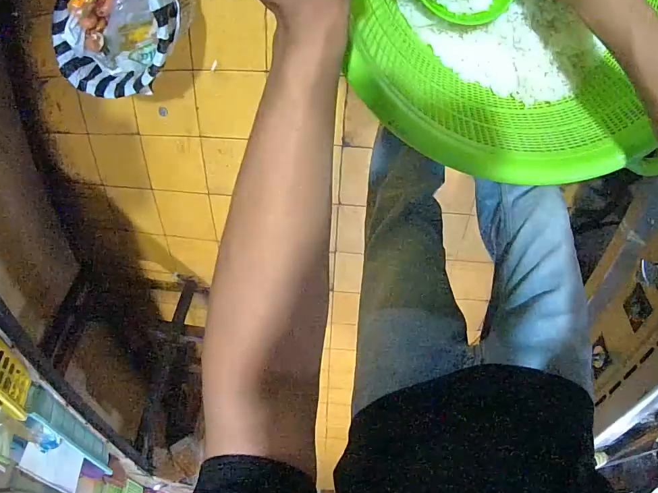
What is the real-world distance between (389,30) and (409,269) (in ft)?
1.22

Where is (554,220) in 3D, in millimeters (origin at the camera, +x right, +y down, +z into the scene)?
(346, -34, 572)

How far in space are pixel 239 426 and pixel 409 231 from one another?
48.5cm

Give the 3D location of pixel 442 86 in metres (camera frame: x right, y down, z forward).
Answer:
(0.109, -0.154, 0.369)

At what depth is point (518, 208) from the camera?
637 mm

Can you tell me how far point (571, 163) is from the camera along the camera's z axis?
0.31m

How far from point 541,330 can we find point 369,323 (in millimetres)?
245

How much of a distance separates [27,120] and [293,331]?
1.28 meters

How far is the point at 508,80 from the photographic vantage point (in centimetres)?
37.3

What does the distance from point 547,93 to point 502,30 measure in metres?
0.08

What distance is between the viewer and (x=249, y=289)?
229 mm

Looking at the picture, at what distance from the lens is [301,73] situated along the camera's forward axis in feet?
0.71

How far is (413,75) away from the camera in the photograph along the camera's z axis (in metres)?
0.35

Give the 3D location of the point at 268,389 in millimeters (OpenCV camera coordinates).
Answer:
(-35, 82, 227)

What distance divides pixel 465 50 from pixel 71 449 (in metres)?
0.97

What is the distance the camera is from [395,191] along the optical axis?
699 millimetres

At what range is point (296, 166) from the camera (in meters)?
0.23

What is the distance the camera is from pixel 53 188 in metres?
1.16
